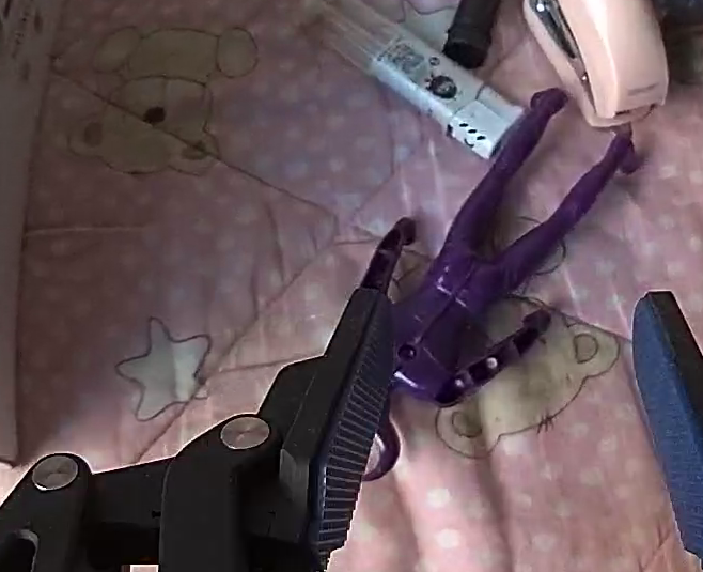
**I want to know how far the spot at [253, 192] is from the camera. In centimeters, please. Round it. Don't use digits.**
nineteen centimetres

**What's the distance to the spot at [544, 492] from the camera position? In centimeters, please. Round it. Don't use digits.**
fifteen centimetres

**Not the pixel distance, the real one: how far is the spot at [589, 527] from the spot at [253, 192]? In centimeters, please. Round it. Don't use digits.**
thirteen centimetres

**Say the depth of the spot at [94, 495]. In centimeters, please. Round it. Don't use digits.**
eight centimetres

**How far does the camera sit from the spot at [589, 527]? In centimeters, please. Round it. Don't use digits.**
fifteen centimetres

**Depth estimate for the spot at [374, 526], please. In centimeters, please. Round it. Don't use digits.**
sixteen centimetres

**Camera-to-spot at [453, 234] range? In centimeters, please. Round it. Don't use digits.**
seventeen centimetres

**What's the depth of the spot at [458, 308] in this frame? In centimeters, please. Round it. Don't use digits.**
sixteen centimetres

